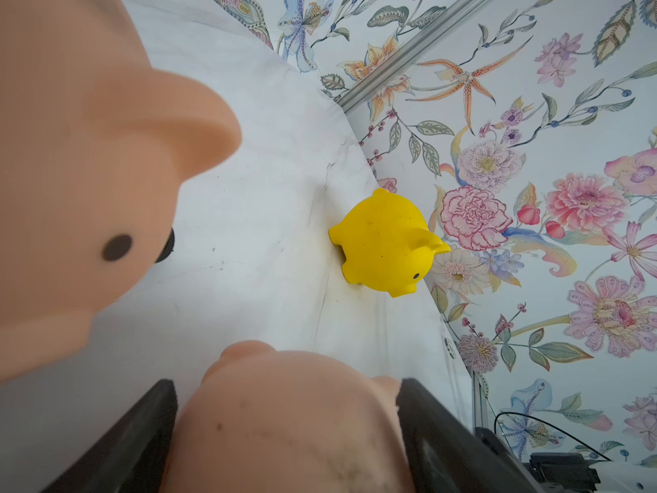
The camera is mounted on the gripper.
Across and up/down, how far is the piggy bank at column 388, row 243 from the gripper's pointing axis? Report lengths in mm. Go 108 mm to the right and 49 mm down.
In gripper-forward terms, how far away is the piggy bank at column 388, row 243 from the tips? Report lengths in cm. Around 20.2 cm to go.
